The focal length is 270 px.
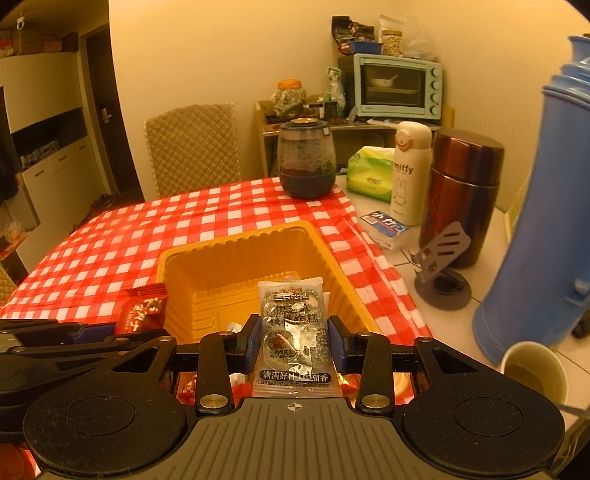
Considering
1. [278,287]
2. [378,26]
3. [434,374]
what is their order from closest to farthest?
1. [434,374]
2. [278,287]
3. [378,26]

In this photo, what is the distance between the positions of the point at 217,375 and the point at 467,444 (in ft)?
0.212

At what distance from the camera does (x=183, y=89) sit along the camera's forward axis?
44.37 inches

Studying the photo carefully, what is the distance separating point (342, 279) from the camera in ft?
0.933

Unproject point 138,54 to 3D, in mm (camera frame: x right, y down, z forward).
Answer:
(-796, -1028, 960)

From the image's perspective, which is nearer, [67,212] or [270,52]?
[270,52]

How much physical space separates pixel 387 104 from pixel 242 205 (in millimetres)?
902

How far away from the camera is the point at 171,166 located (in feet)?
3.703

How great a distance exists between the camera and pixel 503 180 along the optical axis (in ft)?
2.652

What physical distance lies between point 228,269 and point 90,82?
3.361m

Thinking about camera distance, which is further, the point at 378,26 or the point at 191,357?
the point at 378,26

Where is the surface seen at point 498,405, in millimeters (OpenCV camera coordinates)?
(49, 36, 46)

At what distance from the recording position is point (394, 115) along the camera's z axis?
106.3cm

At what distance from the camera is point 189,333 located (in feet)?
1.010

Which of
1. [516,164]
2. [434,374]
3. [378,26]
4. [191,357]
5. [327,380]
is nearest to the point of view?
[434,374]

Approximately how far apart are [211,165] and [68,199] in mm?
1975

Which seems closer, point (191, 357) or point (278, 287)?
point (191, 357)

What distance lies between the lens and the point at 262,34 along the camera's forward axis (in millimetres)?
1030

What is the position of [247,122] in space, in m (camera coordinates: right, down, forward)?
(-0.239, -0.677, 1.274)

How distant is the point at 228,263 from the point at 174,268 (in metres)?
0.076

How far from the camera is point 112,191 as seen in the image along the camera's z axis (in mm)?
2703

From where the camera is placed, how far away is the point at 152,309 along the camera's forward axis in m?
0.164

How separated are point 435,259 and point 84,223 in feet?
9.664
